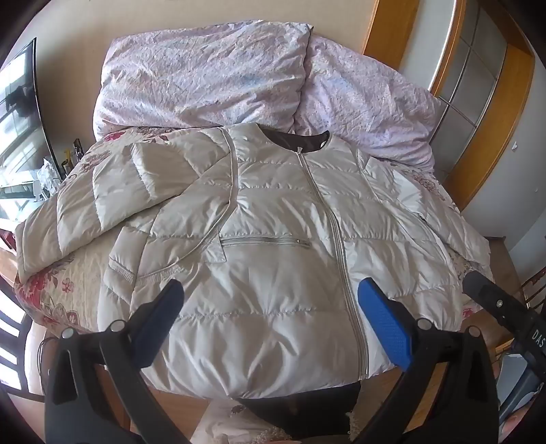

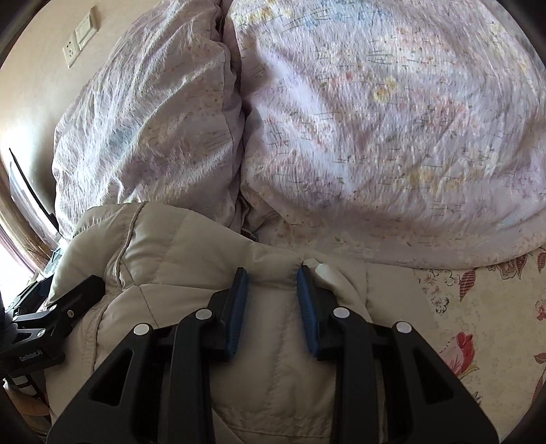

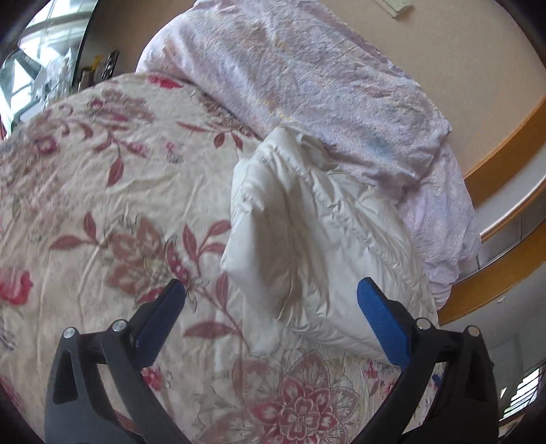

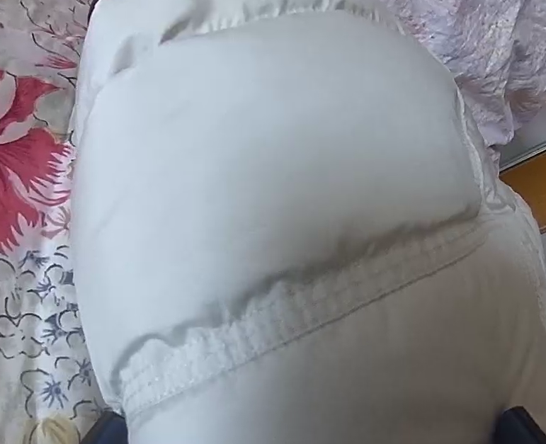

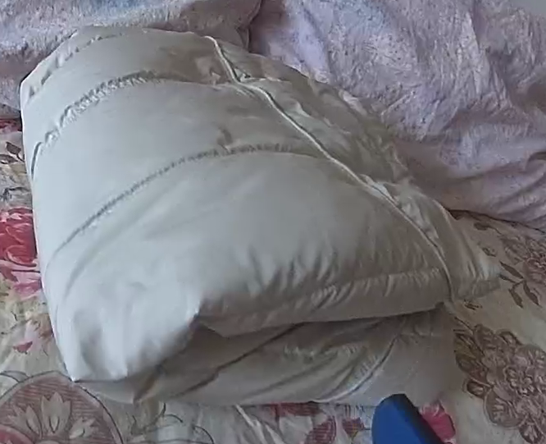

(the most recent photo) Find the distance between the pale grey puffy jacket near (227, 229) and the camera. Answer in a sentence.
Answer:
The camera is 217 mm from the pale grey puffy jacket near (227, 229).
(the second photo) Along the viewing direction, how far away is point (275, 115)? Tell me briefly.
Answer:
Roughly 154 mm from the viewpoint.
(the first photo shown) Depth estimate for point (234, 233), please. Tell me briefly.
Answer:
270 mm from the camera.
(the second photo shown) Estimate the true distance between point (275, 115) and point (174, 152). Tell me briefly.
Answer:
roughly 96 mm
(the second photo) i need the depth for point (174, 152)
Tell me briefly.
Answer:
Somewhere near 170 mm.
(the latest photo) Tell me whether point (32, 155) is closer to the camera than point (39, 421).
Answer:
No
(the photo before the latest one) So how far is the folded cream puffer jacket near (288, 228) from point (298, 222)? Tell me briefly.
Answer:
Somewhere around 3 mm.
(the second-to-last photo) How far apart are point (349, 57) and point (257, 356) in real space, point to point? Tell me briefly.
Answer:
87 mm
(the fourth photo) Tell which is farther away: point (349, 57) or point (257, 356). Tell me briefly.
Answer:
Point (349, 57), I'd say.
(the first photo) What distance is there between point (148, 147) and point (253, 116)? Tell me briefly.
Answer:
About 283 mm.
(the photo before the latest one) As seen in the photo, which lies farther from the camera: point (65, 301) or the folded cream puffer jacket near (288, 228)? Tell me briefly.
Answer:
Point (65, 301), I'd say.
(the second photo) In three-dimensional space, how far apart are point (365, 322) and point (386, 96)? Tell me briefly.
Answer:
Close to 134 mm.
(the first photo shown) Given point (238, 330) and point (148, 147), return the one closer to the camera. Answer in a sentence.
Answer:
Point (238, 330) is nearer.
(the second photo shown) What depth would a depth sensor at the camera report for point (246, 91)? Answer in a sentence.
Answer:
It's roughly 169 mm from the lens.
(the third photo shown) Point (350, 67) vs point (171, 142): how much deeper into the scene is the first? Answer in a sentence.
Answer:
That's about 61 mm.
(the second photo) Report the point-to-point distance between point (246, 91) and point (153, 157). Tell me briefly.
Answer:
Approximately 108 mm.
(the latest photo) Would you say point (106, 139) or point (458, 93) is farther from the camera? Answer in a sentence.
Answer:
I think point (458, 93).
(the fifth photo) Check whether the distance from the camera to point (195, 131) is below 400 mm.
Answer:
Yes
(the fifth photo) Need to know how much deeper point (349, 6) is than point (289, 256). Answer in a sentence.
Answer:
Depth difference is 305 mm.
